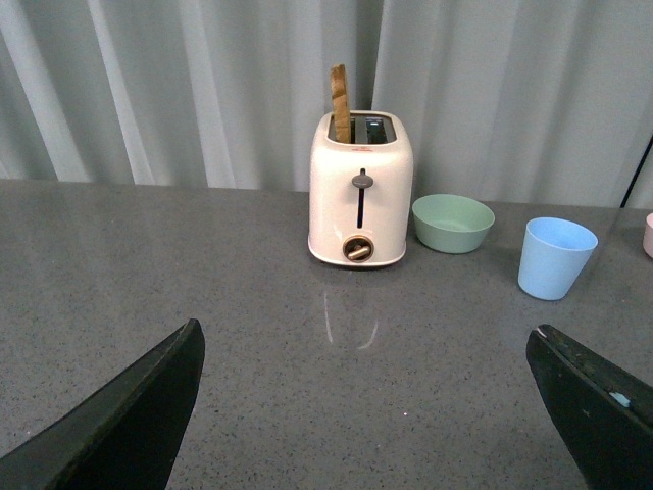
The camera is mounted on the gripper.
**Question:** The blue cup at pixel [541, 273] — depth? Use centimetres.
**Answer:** 48.8 cm

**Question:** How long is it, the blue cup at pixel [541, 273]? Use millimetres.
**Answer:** 105 mm

